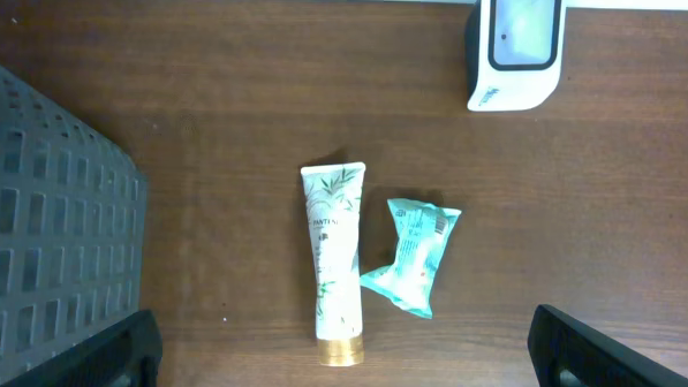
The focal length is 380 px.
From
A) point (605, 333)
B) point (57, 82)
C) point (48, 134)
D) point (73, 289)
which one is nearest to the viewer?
point (48, 134)

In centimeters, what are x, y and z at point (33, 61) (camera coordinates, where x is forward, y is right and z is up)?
(45.8, -37.8, 16.1)

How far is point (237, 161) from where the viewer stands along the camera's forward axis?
1.458 ft

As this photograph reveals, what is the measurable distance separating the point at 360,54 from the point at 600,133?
1.022 feet

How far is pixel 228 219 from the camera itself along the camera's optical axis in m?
0.43

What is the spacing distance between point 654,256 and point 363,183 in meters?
0.35

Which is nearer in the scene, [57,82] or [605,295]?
[605,295]

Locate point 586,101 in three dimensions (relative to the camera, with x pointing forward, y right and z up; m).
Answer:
(0.457, 0.300, 0.114)

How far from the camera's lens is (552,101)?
0.46m

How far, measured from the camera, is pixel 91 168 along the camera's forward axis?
316 millimetres

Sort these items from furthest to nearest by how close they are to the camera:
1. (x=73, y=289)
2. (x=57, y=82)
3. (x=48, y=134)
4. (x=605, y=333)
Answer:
(x=57, y=82)
(x=605, y=333)
(x=73, y=289)
(x=48, y=134)

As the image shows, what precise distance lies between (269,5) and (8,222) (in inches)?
14.53

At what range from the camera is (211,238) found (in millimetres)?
432

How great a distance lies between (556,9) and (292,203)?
0.35 metres

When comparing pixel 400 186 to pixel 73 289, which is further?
pixel 400 186

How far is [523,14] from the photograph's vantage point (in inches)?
15.19

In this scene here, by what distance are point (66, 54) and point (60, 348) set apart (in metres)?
0.36

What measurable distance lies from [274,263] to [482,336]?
251mm

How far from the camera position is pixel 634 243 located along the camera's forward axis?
43.5cm

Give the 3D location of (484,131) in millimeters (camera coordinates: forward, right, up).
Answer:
(451, 170, 75)

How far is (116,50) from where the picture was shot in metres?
0.46

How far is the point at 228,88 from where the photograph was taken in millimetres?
456

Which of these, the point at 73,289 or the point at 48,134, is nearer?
the point at 48,134
